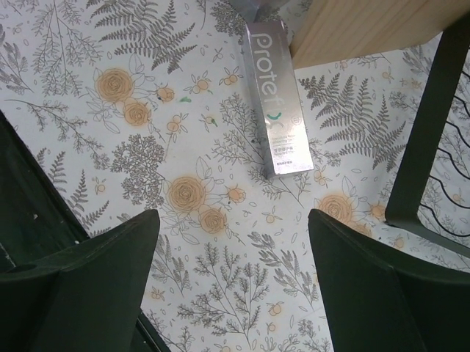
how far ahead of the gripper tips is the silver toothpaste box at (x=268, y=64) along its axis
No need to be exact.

Close to 210 millimeters.

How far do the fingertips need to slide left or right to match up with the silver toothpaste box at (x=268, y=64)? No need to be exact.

36 millimeters to the right to line up with the silver toothpaste box at (x=268, y=64).

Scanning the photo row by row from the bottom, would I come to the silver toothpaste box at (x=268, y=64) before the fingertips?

No.

